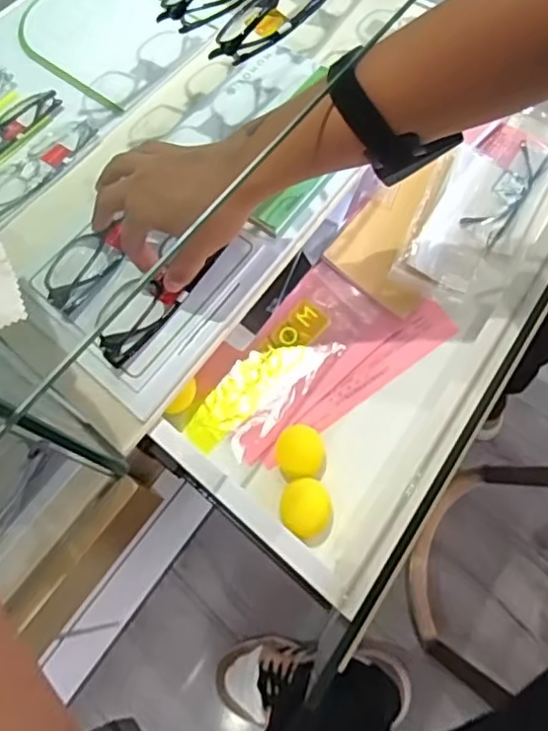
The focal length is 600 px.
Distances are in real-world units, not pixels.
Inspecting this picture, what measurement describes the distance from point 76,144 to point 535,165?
1.585 ft

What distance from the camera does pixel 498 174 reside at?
1.935 ft

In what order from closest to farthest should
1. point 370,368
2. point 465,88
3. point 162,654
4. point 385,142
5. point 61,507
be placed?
point 465,88
point 385,142
point 61,507
point 370,368
point 162,654

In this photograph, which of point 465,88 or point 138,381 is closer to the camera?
point 465,88

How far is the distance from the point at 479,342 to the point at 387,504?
0.489ft

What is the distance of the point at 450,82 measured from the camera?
1.058 feet

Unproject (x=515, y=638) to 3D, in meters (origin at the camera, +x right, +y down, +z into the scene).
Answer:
(0.375, 0.388, 1.086)

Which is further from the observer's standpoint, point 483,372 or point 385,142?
point 483,372

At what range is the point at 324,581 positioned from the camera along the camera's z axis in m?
0.491

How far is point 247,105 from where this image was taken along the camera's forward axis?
0.582 meters

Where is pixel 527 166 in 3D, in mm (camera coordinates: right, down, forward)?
(266, -207, 589)

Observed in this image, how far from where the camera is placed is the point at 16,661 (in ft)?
0.774

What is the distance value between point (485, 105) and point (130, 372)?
344 mm

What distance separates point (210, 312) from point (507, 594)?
0.813 metres

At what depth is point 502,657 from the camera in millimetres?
1080

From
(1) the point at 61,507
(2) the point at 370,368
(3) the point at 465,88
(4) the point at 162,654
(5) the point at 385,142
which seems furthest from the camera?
(4) the point at 162,654

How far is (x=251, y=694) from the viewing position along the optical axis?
106.8 centimetres

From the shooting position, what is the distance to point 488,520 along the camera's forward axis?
1.123 meters

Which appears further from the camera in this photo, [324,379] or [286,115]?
[324,379]

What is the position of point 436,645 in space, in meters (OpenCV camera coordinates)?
(0.230, 0.361, 0.995)

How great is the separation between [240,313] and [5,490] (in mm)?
216

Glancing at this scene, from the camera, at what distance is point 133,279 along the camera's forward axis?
0.524 m

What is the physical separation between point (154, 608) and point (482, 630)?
0.516 metres
